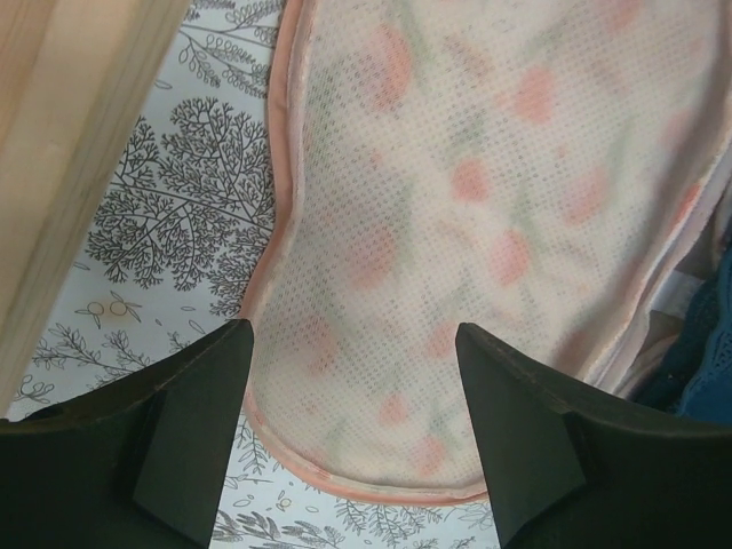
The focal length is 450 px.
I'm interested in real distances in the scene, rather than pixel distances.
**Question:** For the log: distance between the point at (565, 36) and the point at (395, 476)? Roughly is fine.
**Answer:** ~23 cm.

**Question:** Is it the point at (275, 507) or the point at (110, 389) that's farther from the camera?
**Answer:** The point at (275, 507).

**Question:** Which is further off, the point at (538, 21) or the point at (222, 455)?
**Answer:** The point at (538, 21).

